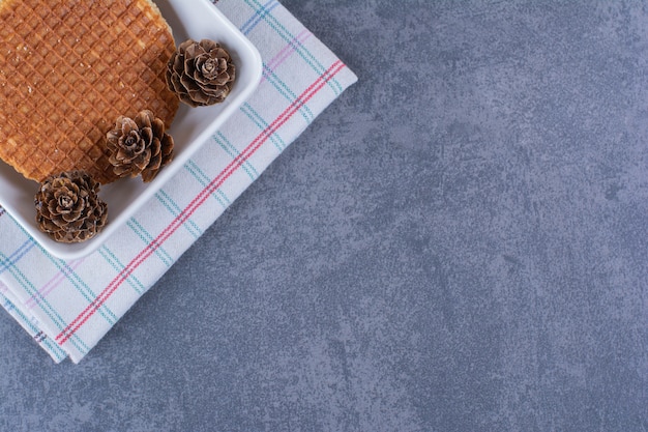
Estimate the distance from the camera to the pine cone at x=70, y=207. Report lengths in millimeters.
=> 459 millimetres
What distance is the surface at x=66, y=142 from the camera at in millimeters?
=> 469 millimetres
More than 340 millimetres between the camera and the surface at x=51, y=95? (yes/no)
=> yes
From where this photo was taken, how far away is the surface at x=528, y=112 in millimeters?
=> 550 millimetres
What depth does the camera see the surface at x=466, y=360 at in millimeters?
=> 551 millimetres
